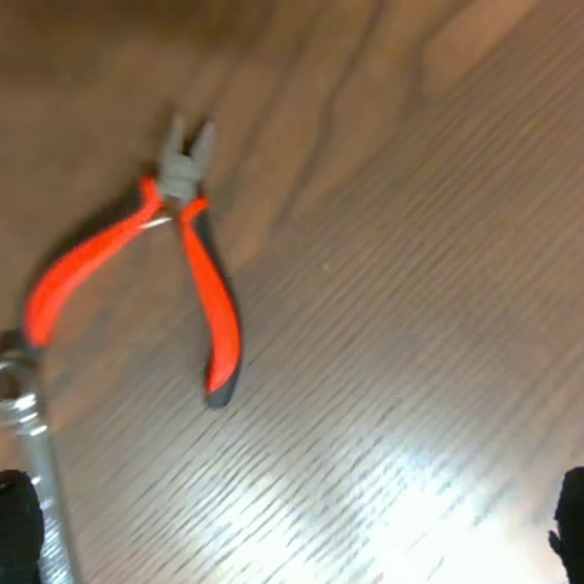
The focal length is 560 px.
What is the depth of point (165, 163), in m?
0.205
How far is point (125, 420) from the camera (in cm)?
23.0
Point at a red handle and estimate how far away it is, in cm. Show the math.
Position in the image: (90, 253)
Endpoints: (24, 335), (153, 180)
Apparent span = sqrt((153 - 24)**2 + (335 - 180)**2) = 202 px
Physical span ~ 7.8 cm
Distance = focal length * physical span / apparent span = 560 * 7.8 / 202 = 21.6 cm
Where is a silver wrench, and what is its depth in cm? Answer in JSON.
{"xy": [6, 380], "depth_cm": 22.2}
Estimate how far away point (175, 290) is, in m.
0.222
